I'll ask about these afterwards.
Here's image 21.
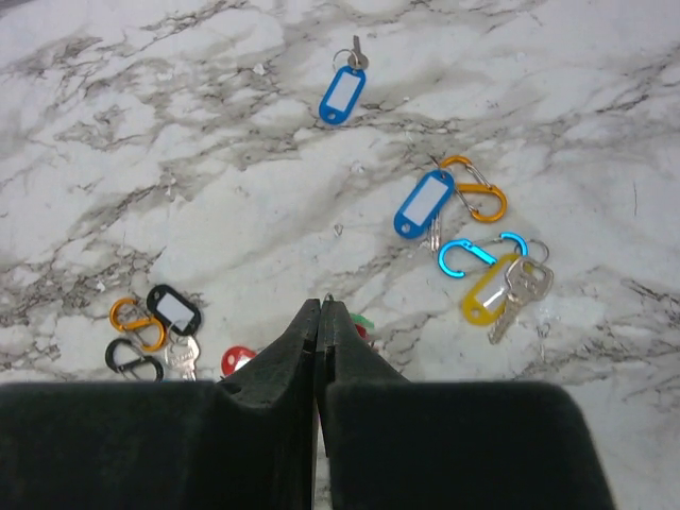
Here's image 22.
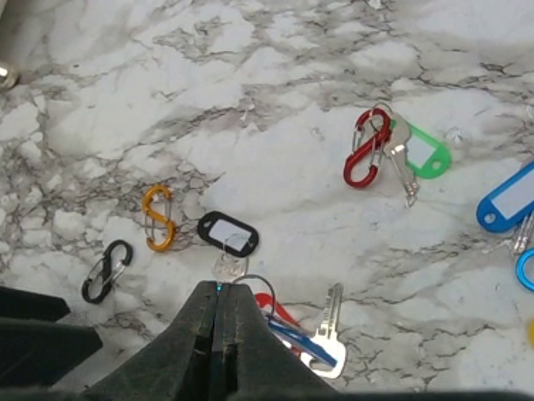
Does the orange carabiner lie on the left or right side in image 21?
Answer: Right.
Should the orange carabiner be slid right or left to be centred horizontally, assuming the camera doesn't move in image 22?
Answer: Right.
